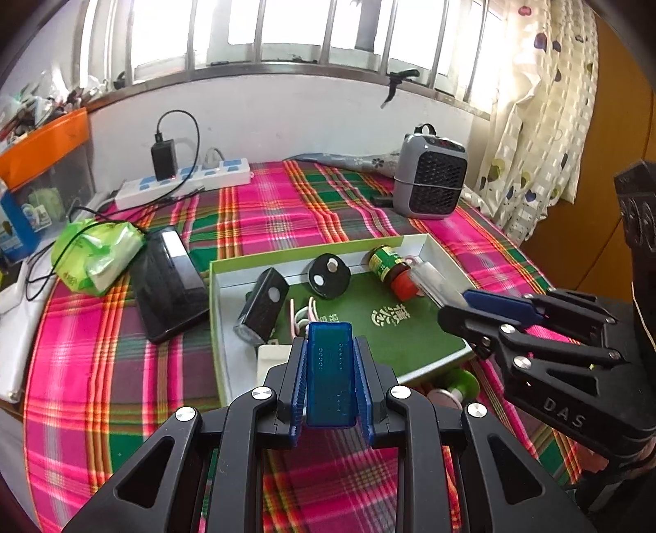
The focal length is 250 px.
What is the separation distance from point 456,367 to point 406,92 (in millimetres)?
578

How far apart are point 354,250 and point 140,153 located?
499 mm

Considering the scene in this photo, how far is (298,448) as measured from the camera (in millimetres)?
142

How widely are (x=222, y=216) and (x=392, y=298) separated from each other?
241mm

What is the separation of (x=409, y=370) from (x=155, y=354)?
21.4cm

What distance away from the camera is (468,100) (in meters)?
0.487

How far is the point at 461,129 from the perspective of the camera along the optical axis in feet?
1.766

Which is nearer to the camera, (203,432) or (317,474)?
(203,432)

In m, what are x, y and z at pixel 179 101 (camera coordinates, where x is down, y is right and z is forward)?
(-0.347, -0.288, 0.339)

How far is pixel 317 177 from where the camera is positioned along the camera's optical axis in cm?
43.9

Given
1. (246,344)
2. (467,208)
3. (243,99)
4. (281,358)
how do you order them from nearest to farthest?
(281,358)
(246,344)
(243,99)
(467,208)

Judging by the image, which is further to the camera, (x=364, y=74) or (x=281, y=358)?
(x=364, y=74)

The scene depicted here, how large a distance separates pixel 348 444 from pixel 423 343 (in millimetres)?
110

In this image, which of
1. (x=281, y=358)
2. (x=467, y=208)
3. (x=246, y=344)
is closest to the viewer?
(x=281, y=358)

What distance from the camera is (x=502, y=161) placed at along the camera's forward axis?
467 millimetres

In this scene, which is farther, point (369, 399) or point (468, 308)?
point (468, 308)

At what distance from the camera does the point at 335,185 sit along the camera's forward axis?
0.419 meters

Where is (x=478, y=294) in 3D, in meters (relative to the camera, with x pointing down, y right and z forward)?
(0.010, 0.097, 0.141)

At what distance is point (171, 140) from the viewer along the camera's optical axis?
1.039ft

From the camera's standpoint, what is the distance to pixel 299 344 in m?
0.109

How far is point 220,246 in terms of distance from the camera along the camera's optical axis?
0.888 feet

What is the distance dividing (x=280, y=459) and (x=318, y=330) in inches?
3.92

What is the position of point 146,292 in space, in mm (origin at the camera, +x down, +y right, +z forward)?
(13, -178, 202)
